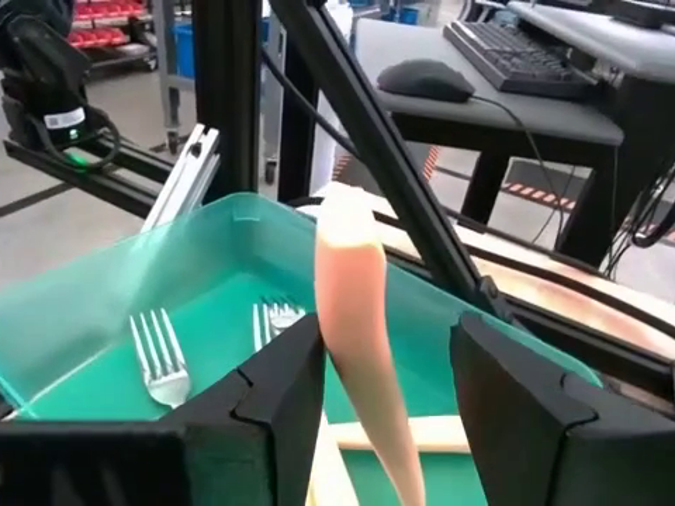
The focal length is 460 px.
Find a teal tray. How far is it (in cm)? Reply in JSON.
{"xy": [47, 336], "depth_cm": 24.4}
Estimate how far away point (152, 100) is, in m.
2.442
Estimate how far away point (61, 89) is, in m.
0.415
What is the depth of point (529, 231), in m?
1.853
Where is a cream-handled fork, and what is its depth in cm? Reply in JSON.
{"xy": [165, 377], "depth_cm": 26.1}
